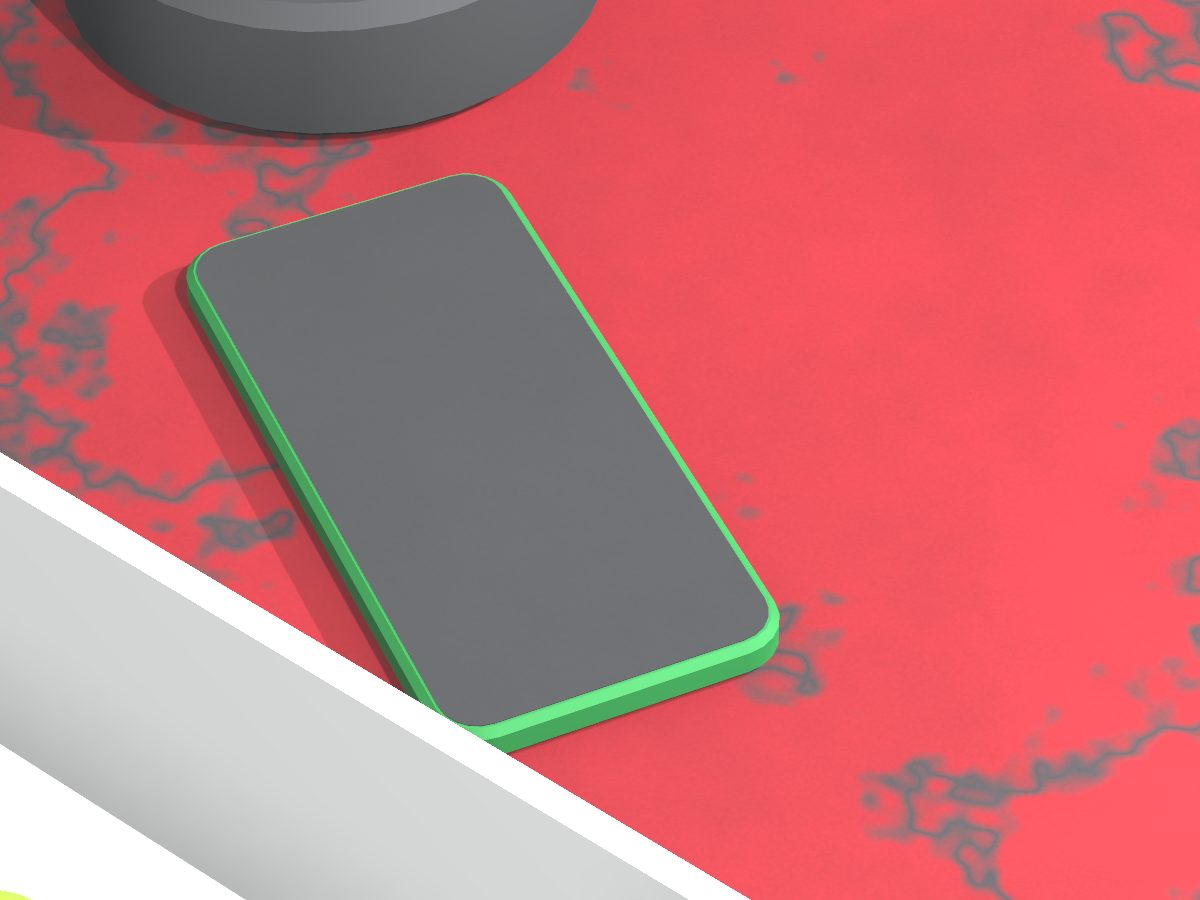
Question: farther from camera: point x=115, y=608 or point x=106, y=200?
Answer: Out of point x=115, y=608 and point x=106, y=200, the one further from the camera is point x=106, y=200.

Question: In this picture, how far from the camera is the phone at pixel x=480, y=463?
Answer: The distance between the lens and the phone at pixel x=480, y=463 is 33.2 inches.

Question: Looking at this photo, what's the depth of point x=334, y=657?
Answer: The camera is separated from point x=334, y=657 by 28.3 inches.

